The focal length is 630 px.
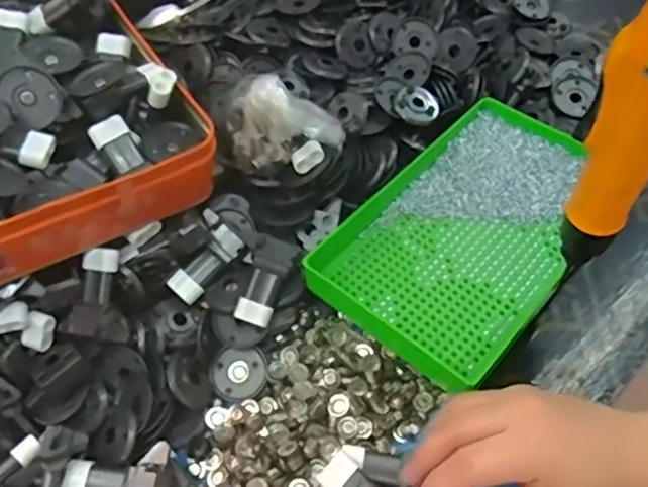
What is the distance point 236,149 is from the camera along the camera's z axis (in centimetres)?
49.4

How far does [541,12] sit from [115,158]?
472mm

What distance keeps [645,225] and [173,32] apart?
1.443 feet

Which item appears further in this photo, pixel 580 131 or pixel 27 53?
pixel 27 53

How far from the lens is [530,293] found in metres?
0.461

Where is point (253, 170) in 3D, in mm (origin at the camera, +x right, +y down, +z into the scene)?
(-55, -57, 490)

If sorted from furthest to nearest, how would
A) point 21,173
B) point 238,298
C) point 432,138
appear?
point 432,138 → point 238,298 → point 21,173

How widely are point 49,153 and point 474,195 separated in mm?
320

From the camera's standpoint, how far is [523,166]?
20.53 inches

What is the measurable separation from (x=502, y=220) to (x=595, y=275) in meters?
0.083

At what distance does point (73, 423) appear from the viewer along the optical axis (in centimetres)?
43.7

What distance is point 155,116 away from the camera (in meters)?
0.470

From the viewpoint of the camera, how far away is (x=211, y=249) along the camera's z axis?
47.2 cm

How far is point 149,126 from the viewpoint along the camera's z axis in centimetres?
47.0

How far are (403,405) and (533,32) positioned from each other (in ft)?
1.379

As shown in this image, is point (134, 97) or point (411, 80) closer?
point (134, 97)

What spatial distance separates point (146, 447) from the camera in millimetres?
428

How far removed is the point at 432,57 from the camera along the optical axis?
583 mm

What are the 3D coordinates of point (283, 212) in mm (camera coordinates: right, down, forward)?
(-31, -23, 475)

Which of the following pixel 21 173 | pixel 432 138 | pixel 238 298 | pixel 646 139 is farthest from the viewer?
pixel 432 138

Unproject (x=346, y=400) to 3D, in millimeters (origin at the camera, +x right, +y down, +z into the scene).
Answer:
(16, 108, 433)

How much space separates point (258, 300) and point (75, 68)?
0.220 m

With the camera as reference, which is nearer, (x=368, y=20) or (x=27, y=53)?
(x=27, y=53)
